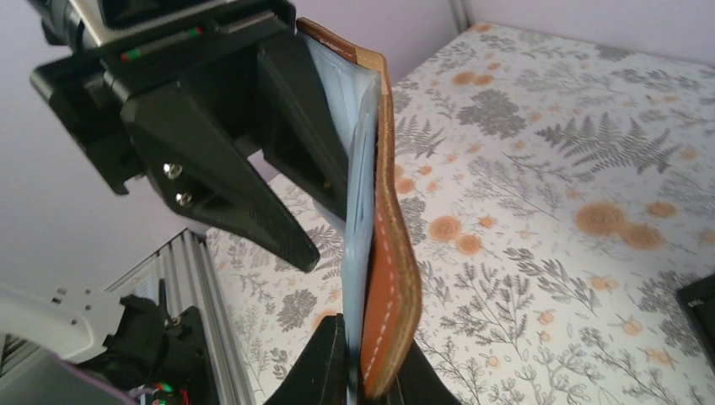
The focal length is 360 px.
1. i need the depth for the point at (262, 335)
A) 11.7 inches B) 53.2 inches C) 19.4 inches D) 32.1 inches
C
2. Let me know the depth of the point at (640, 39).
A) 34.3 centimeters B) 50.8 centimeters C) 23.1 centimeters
B
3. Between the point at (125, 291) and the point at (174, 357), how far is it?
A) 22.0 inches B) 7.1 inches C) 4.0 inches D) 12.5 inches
D
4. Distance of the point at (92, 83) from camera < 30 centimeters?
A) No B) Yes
B
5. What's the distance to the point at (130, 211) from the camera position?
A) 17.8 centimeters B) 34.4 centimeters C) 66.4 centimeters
C
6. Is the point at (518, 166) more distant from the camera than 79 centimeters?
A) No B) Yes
A
